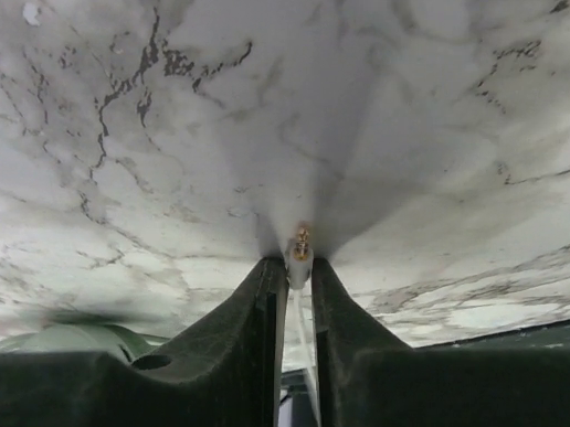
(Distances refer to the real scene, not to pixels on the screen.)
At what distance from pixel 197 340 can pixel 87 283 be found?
0.120 m

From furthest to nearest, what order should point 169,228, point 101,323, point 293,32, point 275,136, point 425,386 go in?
1. point 101,323
2. point 169,228
3. point 275,136
4. point 293,32
5. point 425,386

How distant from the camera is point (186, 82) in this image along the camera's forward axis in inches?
2.85

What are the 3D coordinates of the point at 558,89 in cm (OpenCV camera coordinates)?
(4.0, -1.8, 6.7)

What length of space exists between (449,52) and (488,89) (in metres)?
0.011

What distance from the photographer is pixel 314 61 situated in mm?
66

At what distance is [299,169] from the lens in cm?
9.5

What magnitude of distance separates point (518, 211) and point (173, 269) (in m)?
0.111

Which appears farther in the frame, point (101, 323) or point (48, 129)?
point (101, 323)

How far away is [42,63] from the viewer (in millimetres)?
71

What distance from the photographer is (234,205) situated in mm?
113

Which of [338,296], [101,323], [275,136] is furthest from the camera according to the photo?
[101,323]

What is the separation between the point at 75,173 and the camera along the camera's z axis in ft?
0.337

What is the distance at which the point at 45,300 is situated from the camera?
224 mm

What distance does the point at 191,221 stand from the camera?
12.3cm

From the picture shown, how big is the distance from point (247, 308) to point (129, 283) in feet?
0.327

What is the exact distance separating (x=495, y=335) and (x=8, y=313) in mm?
260

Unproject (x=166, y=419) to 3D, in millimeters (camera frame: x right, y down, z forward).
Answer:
(-11, 20, 47)

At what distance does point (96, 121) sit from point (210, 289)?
0.113 m

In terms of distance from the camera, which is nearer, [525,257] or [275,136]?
[275,136]

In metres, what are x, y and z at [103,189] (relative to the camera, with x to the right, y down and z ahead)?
(-0.040, -0.005, 0.109)

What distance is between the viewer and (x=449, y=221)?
11.3 cm

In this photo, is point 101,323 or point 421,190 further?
point 101,323
